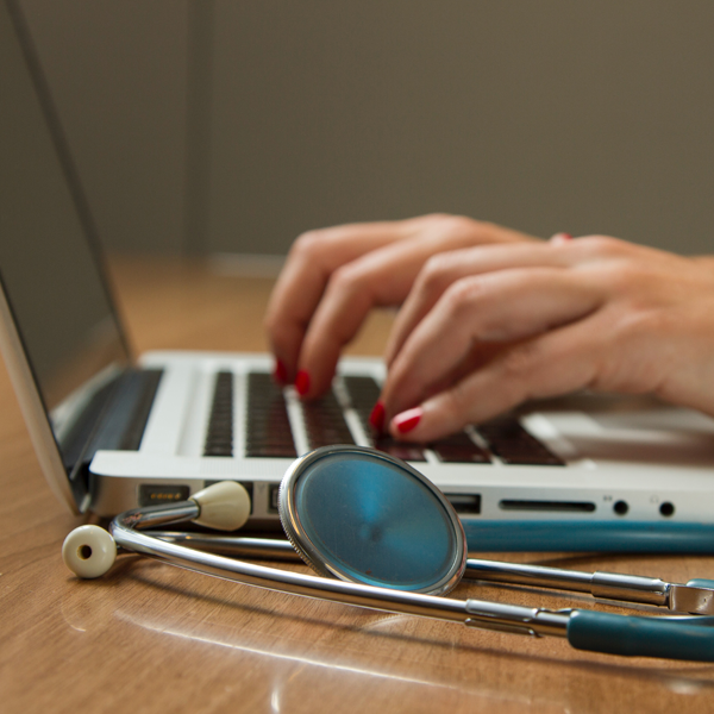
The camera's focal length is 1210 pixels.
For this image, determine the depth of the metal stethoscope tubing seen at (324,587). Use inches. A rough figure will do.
10 inches

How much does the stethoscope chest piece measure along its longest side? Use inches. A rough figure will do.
2 inches

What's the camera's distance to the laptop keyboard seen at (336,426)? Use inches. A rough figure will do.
15 inches

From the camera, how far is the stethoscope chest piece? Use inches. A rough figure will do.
11 inches

